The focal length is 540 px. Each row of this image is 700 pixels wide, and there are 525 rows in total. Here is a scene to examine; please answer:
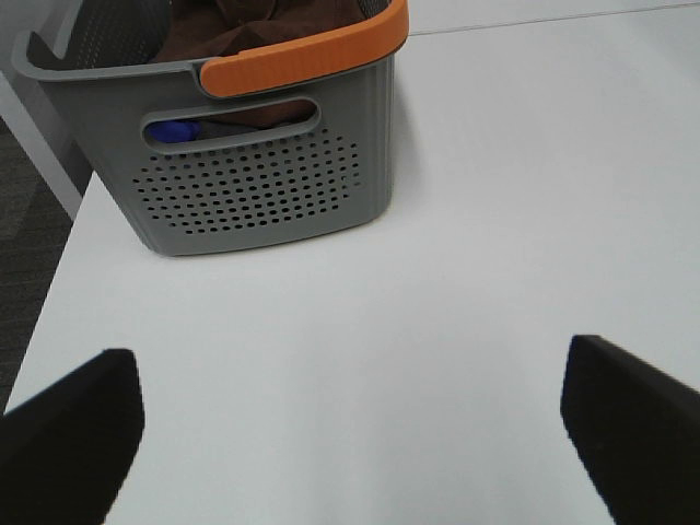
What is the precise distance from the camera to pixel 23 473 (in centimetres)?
7.9

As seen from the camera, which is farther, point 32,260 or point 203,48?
point 32,260

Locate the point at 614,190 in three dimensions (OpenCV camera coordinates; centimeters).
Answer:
(24.0, -4.3, 49.2)

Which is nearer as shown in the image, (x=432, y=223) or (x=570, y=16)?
(x=432, y=223)

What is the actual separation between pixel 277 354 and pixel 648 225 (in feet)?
1.073

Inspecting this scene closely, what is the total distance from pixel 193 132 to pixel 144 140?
0.035m

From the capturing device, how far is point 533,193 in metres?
0.498

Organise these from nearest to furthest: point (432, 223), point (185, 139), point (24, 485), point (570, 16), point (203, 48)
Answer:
point (24, 485)
point (185, 139)
point (432, 223)
point (203, 48)
point (570, 16)

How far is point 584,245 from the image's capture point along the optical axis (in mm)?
452

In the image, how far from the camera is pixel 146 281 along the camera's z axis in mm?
466

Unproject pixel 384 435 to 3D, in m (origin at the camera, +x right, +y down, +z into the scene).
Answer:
(0.024, 0.131, 0.360)

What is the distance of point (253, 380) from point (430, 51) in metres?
0.470

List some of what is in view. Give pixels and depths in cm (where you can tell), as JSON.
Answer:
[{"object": "white table", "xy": [459, 242], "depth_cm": 46.6}, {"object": "grey perforated basket", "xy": [264, 197], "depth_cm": 42.4}, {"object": "towel", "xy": [235, 33], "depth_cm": 54.7}, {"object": "orange band", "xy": [307, 60]}]

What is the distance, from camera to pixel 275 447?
0.361 metres

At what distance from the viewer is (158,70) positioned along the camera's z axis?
1.055 feet

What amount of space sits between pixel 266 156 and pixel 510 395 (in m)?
0.239

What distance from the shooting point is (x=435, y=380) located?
383 millimetres

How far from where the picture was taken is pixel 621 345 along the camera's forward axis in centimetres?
39.0
